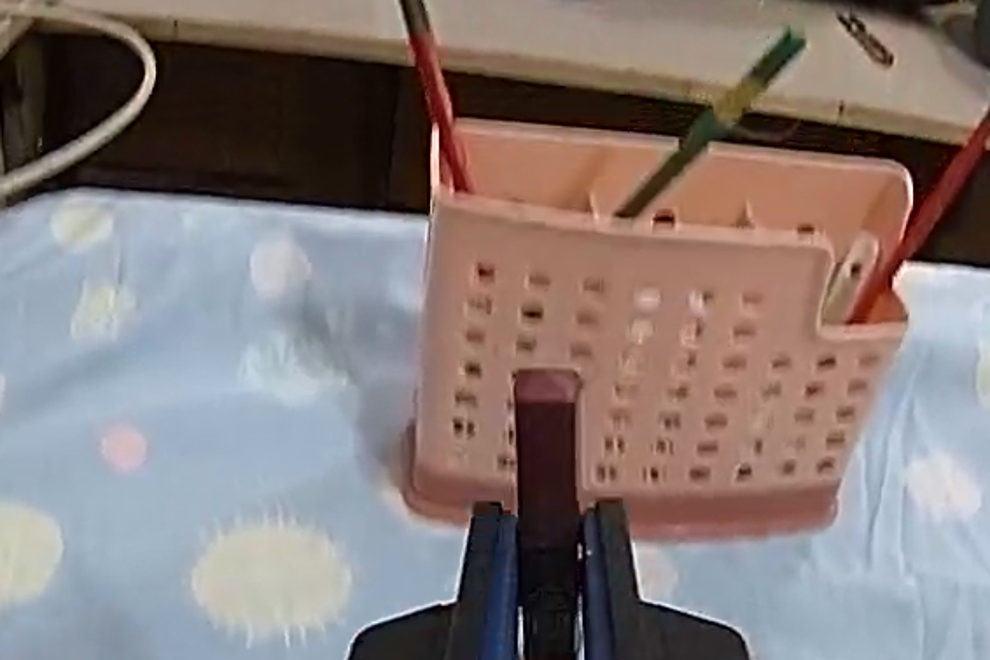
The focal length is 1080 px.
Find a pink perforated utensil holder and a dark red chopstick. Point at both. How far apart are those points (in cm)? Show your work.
Pink perforated utensil holder: at (725, 407), depth ≈ 39.8 cm
Dark red chopstick: at (959, 168), depth ≈ 41.0 cm
Difference across the image ≈ 13.4 cm
Depth difference = 41.0 − 39.8 = 1.2 cm
Straight-line distance = √(difference across the image² + depth difference²) = √(13.4² + 1.2²) = 13.5 cm
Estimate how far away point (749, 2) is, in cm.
90.3
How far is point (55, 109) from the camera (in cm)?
84.1
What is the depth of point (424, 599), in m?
0.38
